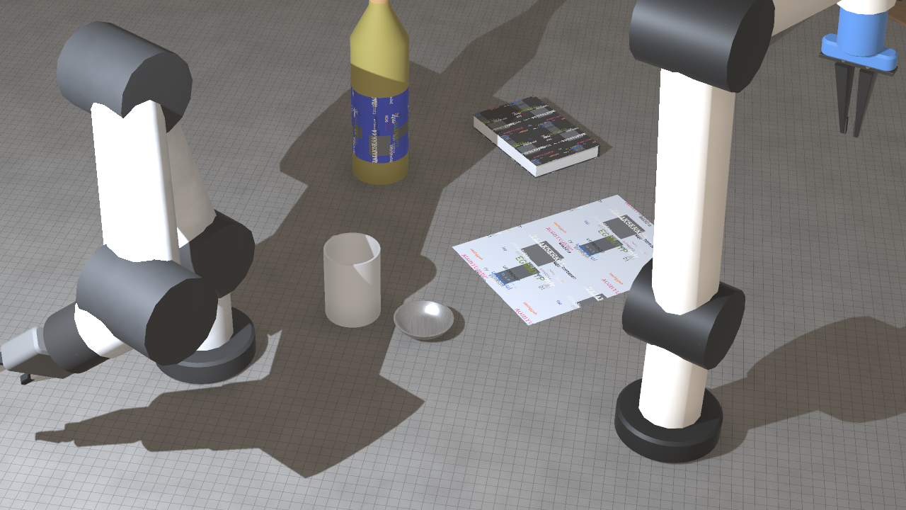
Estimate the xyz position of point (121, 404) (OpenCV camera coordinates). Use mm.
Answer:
(-420, 189, 1866)

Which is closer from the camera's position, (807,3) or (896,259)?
(807,3)

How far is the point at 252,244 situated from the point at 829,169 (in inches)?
39.47

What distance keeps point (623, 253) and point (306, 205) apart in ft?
1.595

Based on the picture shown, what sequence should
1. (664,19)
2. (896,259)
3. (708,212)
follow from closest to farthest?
(664,19)
(708,212)
(896,259)

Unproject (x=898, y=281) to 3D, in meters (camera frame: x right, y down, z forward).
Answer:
(0.641, 0.038, 2.117)

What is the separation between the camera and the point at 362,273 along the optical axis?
1953mm

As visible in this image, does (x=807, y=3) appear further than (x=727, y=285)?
No

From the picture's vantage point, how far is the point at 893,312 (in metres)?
2.059

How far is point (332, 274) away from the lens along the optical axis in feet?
6.433

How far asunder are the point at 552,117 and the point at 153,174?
3.227ft

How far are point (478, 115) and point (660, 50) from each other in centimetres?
98.1

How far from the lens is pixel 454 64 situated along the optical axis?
2615 millimetres

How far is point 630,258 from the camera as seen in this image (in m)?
2.147

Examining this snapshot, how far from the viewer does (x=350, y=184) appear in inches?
90.17

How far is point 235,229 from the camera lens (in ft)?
5.944

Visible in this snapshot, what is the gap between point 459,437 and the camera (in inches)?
72.06

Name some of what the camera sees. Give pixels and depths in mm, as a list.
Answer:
- book [536,136]: 2375 mm
- mug [352,279]: 1954 mm
